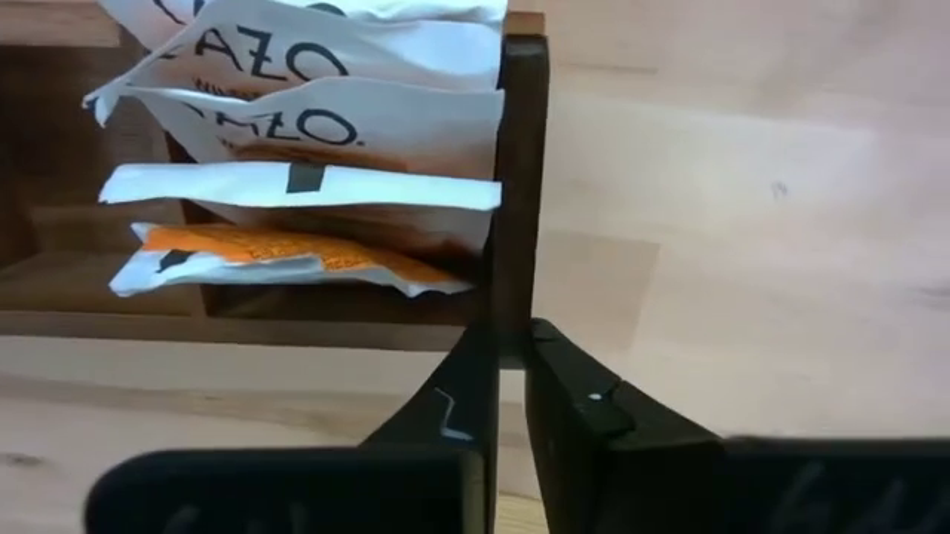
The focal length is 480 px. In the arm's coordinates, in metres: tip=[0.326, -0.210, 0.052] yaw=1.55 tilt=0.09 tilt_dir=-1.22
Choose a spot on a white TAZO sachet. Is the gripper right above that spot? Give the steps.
White TAZO sachet: at (259, 45)
Where the gripper would land: (517, 250)
Error right in the image ≈ -0.048 m
Error up in the image ≈ 0.062 m
Image right, in the arm's axes = (cos(yaw), sin(yaw)) = (cos(1.55), sin(1.55)) = (0.021, 1.000)
Image up, in the arm's axes = (-sin(yaw), cos(yaw)) = (-1.000, 0.021)
Move = error right * image right + error up * image up = -0.048 * (0.021, 1.000) + 0.062 * (-1.000, 0.021) = (-0.063, -0.047) m
Target = tip + move = (0.326, -0.210) + (-0.063, -0.047) = (0.263, -0.257) m
Length of the move = sqrt((-0.063)^2 + (-0.047)^2) = 0.079 m
Lined up (within 0.02 m)? 0.079 >= 0.02, so no
